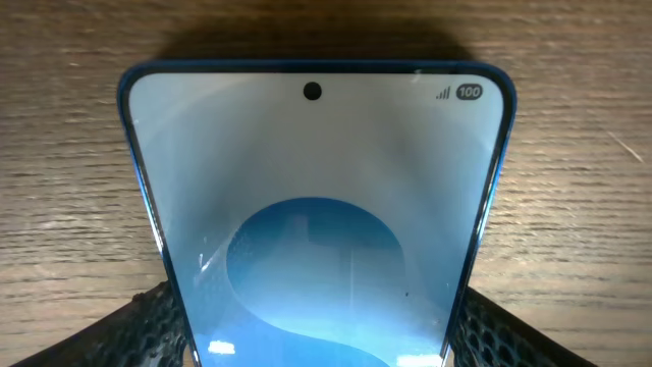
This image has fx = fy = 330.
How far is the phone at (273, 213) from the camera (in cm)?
7.2
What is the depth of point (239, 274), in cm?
7.8
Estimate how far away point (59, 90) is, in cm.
7.1
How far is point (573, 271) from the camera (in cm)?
9.4
